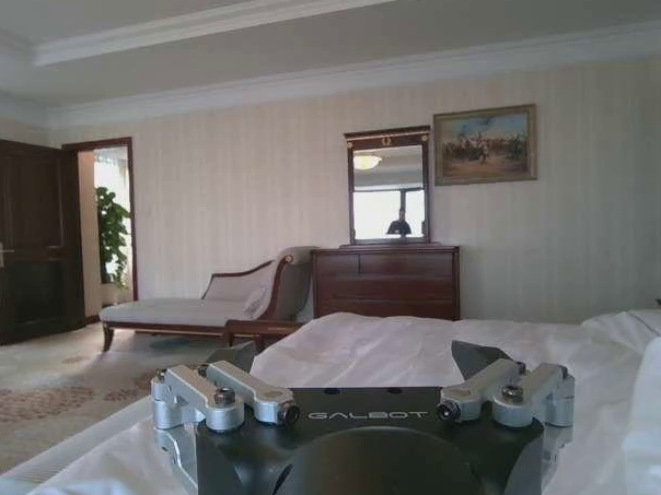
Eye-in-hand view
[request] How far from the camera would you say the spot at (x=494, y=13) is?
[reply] Roughly 2976mm.
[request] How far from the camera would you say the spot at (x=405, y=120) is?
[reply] Roughly 3707mm.
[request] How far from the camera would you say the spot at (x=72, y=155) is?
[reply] Roughly 4725mm.
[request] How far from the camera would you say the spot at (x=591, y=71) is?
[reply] Roughly 3308mm.
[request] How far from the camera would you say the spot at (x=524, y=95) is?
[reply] Roughly 3443mm.
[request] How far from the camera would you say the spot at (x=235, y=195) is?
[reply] Roughly 4159mm.
